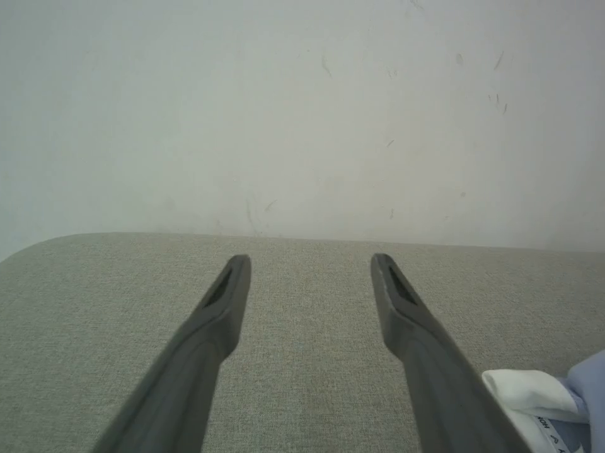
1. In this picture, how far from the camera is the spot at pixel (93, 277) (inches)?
13.5 inches
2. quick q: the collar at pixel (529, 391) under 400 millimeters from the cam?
yes
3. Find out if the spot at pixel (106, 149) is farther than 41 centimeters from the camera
yes
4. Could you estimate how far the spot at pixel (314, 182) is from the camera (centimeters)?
53.7 centimeters
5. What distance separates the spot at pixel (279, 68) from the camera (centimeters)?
45.4 centimeters
